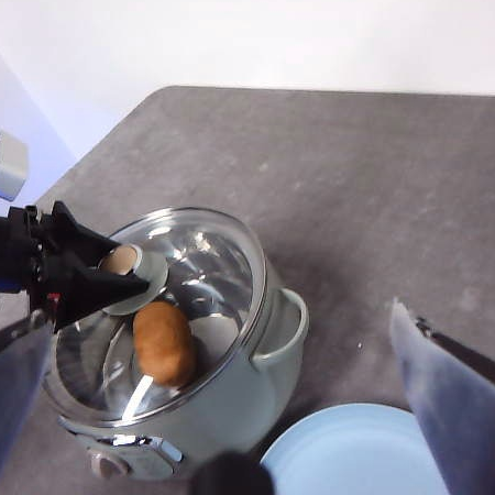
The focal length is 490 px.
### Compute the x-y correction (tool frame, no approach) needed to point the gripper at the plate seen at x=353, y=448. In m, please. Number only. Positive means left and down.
(-0.114, +0.264)

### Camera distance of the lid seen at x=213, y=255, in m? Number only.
0.524

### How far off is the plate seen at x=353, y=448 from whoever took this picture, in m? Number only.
0.436

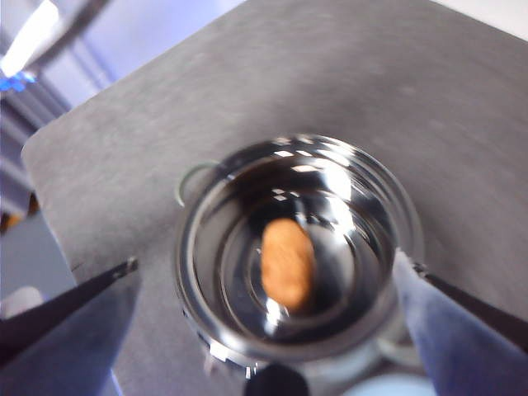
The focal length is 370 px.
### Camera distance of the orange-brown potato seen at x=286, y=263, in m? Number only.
0.375

